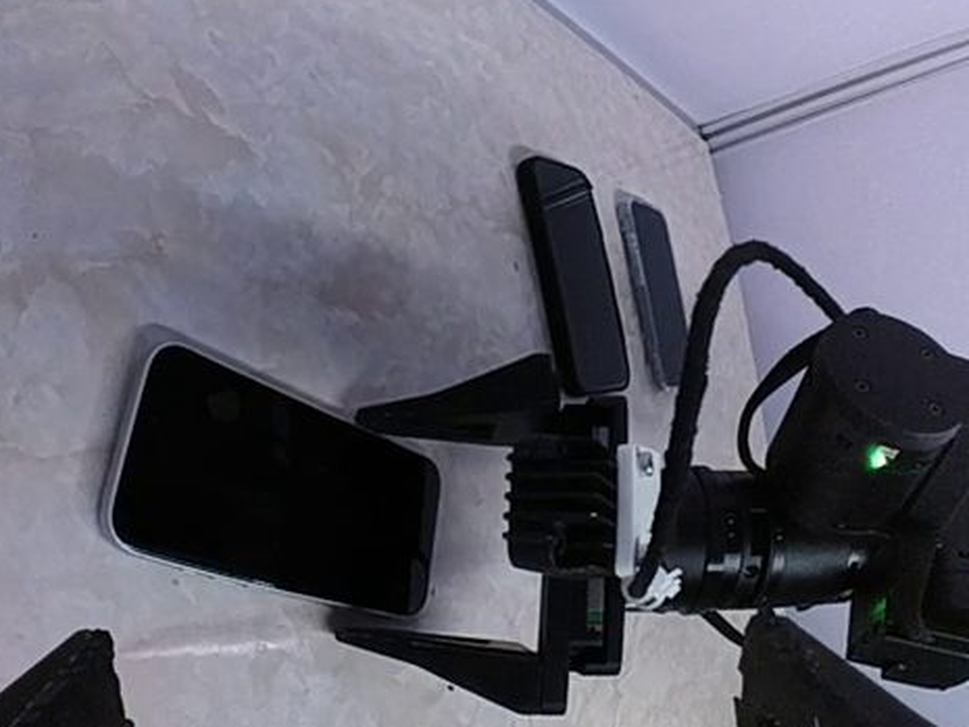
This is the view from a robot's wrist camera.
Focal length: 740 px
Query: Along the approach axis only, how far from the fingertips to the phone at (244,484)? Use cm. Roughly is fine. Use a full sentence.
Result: The forward distance from the fingertips along the gripper's pointing direction to the phone at (244,484) is 13 centimetres.
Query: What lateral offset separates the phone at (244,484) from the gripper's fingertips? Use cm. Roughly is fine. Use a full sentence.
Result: The lateral move that lines the hand up with the phone at (244,484) is 6 centimetres to the left.
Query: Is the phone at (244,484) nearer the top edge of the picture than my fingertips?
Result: Yes.
